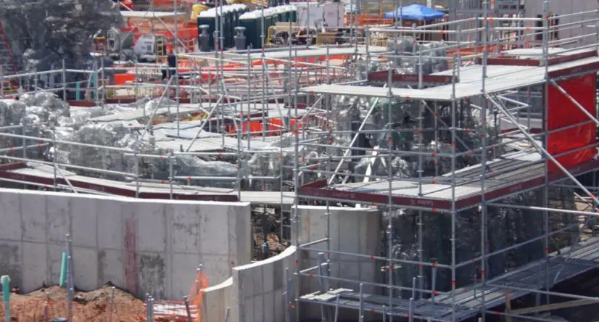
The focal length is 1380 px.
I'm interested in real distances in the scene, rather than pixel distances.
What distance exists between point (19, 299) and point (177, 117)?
6070mm

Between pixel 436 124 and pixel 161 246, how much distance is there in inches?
204

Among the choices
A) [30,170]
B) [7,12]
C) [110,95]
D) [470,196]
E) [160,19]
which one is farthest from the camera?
[160,19]

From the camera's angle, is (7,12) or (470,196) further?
(7,12)

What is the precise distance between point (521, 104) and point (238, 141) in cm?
501

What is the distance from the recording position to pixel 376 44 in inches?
1757

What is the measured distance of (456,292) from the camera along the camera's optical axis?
21.6 m

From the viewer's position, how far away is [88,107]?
1284 inches

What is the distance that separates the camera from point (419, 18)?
2119 inches

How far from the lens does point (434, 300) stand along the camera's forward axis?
21.3m

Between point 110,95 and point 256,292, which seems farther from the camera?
point 110,95

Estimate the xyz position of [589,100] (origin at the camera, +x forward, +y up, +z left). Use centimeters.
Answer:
(2377, 104, -498)

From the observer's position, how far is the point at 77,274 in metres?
24.6

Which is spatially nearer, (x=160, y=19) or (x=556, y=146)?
(x=556, y=146)

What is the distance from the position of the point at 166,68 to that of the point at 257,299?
13343mm

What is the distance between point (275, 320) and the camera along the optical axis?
878 inches

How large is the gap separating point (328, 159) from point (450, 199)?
307 cm

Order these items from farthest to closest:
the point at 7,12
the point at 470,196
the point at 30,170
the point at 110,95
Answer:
the point at 7,12 > the point at 110,95 > the point at 30,170 > the point at 470,196

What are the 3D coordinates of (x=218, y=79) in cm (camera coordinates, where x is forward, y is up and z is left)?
(2888, 170, 169)

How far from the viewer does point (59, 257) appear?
2486 centimetres

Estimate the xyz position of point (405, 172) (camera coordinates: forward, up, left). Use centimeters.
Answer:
(2272, -20, -175)

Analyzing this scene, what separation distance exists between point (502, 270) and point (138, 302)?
20.4ft

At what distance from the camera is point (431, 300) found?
70.2ft
